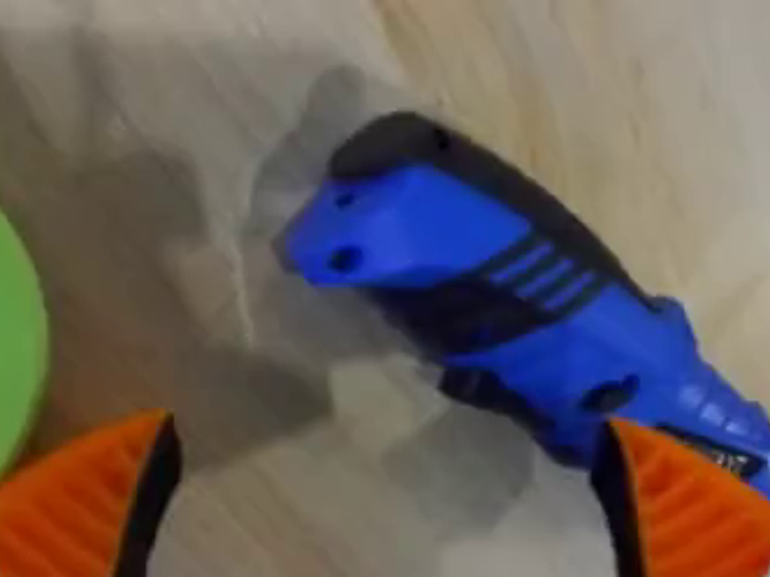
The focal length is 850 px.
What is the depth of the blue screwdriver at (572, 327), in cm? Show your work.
Physical size ~ 4.4 cm
Opposite edges: (504, 411), (621, 267)
Size in pixels = sqrt((621 - 504)**2 + (411 - 267)**2) = 186 px
Depth = focal length * physical size / size in pixels = 850 * 4.4 / 186 = 20.1 cm
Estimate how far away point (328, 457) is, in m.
0.23
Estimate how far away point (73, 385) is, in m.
0.18
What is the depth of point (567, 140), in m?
0.23
